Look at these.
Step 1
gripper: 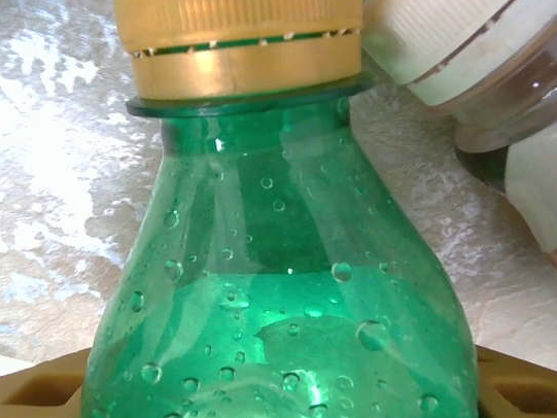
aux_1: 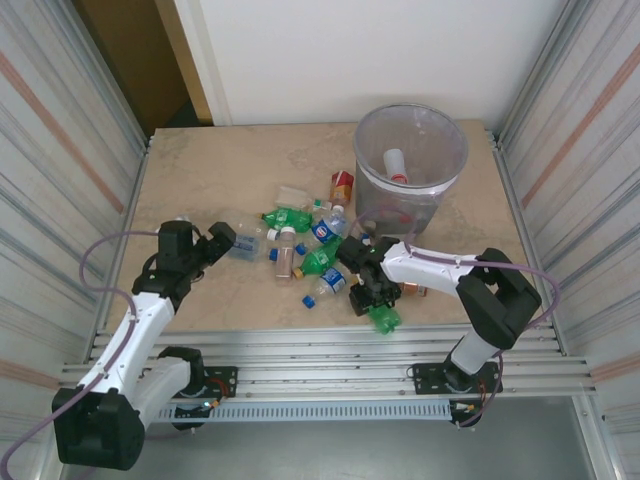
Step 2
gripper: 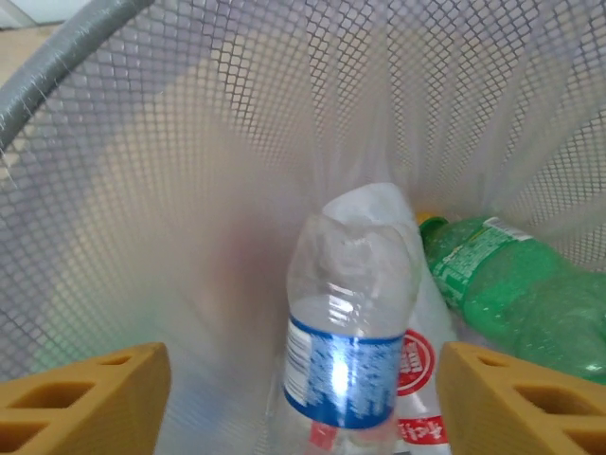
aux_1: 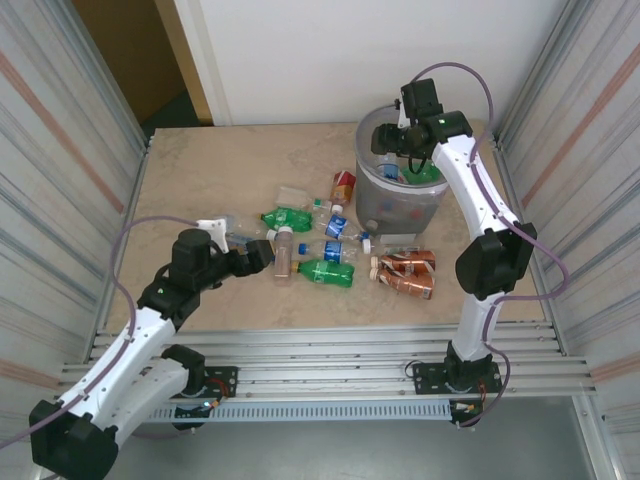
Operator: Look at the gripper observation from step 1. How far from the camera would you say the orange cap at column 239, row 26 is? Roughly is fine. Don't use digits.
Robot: Fifty-three millimetres
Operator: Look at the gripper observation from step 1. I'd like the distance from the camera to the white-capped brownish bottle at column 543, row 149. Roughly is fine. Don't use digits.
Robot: Fifty-four millimetres
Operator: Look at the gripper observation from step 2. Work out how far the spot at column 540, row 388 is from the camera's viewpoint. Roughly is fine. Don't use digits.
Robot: Seventy-one millimetres
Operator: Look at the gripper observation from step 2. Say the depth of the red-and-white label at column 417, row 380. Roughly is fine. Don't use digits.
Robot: One hundred ninety-two millimetres
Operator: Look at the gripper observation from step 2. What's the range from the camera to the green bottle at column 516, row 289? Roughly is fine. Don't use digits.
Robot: One hundred eighty-three millimetres
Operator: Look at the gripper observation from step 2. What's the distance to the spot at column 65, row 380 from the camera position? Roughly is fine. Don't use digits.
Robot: Seventy-two millimetres
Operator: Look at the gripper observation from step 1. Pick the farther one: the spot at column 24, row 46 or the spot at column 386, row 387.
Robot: The spot at column 24, row 46
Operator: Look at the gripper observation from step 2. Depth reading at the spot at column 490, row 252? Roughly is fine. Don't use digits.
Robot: One hundred ninety-eight millimetres
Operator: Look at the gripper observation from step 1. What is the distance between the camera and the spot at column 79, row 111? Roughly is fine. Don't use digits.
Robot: Eighty-three millimetres
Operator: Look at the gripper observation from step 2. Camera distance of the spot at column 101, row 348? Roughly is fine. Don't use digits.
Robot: One hundred thirty-seven millimetres
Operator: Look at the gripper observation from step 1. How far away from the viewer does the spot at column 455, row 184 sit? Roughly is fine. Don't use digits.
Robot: Ninety-one millimetres
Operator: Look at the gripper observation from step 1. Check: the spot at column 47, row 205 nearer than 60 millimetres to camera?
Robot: No
